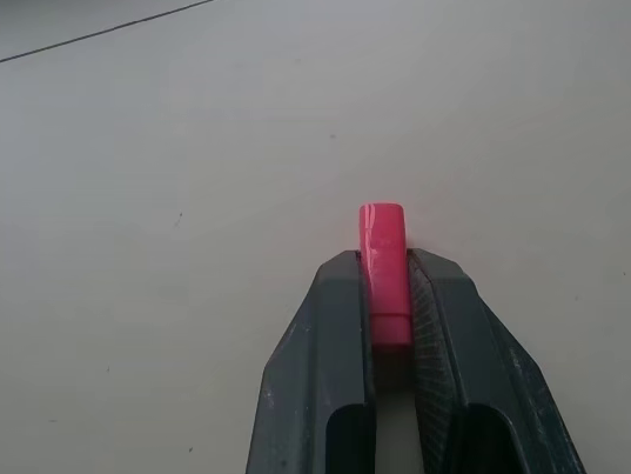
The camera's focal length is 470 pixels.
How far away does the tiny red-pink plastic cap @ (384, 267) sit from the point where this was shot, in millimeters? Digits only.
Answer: 93
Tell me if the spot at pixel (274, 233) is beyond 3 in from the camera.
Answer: Yes.
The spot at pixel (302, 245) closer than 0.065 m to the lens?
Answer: No.
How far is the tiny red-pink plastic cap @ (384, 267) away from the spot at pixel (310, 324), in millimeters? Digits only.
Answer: 26
